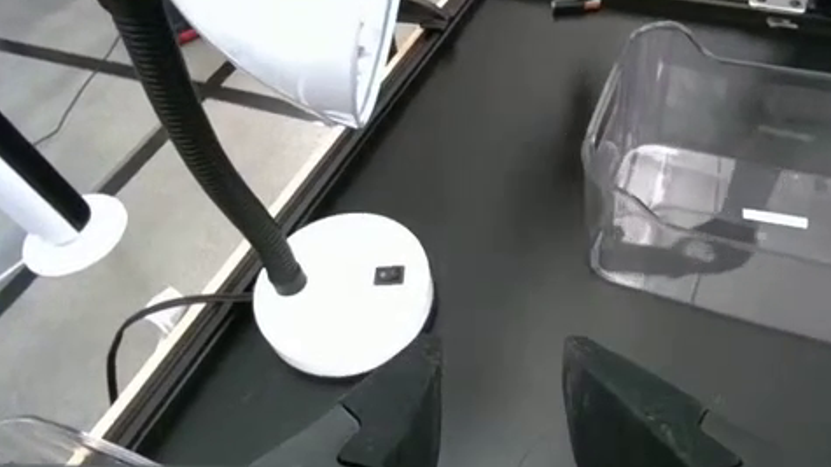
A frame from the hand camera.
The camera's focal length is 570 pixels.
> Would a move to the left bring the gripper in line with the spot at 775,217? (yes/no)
no
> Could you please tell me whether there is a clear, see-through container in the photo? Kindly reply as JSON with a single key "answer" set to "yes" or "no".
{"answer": "yes"}
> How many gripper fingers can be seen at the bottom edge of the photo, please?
Two gripper fingers
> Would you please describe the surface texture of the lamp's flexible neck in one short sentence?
The lamp's neck has a ribbed texture with fine rings along its length.
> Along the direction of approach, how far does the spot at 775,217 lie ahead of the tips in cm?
~33.1cm
